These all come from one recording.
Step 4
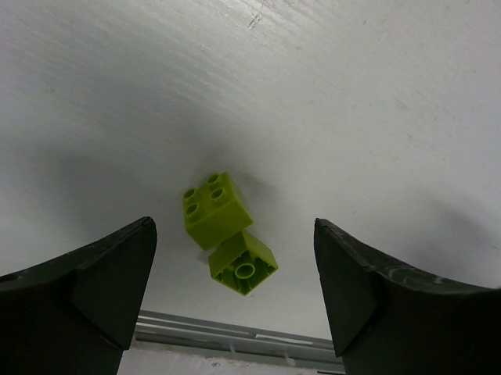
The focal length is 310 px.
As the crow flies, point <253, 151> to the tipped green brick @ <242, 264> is 0.07 m.
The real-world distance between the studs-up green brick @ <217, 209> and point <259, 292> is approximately 0.12 m.
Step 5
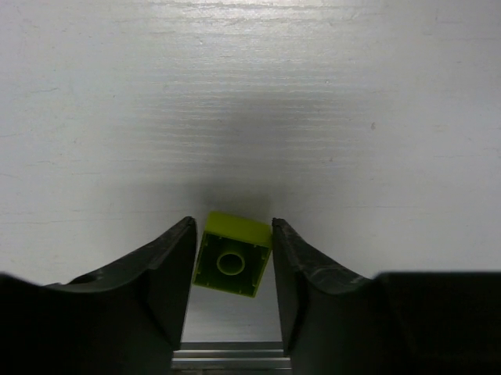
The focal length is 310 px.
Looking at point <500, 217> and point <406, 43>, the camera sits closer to point <406, 43>.
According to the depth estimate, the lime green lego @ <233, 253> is 0.14 m from the camera.
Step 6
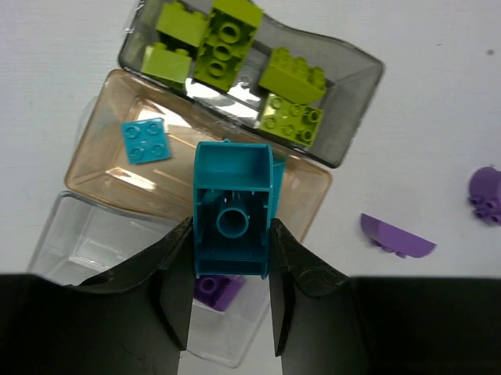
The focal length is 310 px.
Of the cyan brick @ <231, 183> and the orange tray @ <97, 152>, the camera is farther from the orange tray.
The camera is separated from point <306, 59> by 0.23 m.
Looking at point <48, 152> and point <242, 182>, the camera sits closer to point <242, 182>.
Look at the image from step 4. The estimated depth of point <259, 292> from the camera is 0.24 m.
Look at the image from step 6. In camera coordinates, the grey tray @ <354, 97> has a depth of 0.22 m.
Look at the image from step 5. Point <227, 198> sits 0.15 m from the camera.
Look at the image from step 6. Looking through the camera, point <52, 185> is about 0.25 m away.
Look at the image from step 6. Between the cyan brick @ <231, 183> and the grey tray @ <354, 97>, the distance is 0.14 m.
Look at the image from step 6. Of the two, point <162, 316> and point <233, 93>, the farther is point <233, 93>.
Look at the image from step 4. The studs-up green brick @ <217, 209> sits 0.16 m from the camera.
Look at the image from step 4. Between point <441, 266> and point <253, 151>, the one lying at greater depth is point <441, 266>.
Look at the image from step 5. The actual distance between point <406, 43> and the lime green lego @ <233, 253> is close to 0.12 m.
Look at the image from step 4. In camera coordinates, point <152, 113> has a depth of 0.16 m.
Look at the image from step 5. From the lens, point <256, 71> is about 0.13 m away.
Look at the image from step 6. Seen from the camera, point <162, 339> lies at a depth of 0.08 m.
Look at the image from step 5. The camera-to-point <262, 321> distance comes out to 0.19 m.
